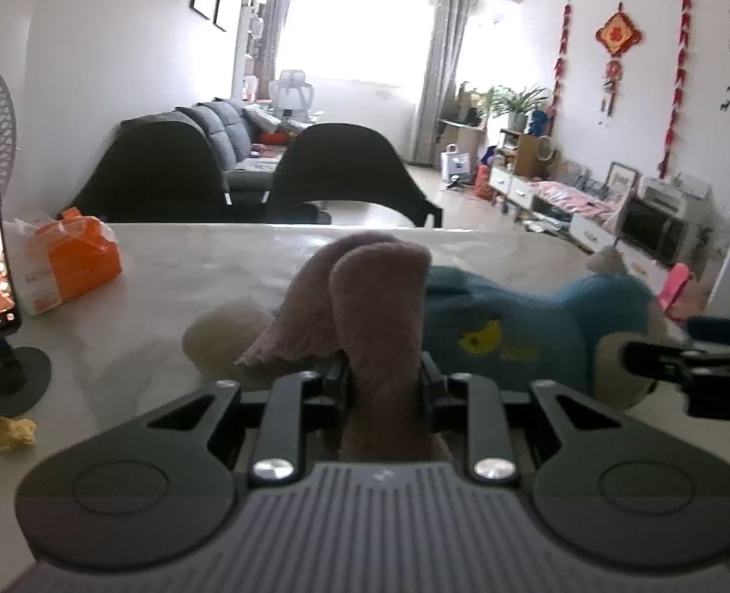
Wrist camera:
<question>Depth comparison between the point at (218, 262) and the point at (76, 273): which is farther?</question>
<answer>The point at (218, 262).</answer>
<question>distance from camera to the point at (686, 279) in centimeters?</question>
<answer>140cm.</answer>
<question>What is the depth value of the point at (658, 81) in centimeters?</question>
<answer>173cm.</answer>
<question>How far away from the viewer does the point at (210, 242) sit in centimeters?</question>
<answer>45cm.</answer>
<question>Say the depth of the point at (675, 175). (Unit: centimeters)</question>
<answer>177cm.</answer>
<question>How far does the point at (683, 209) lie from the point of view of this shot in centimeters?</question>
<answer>156cm.</answer>
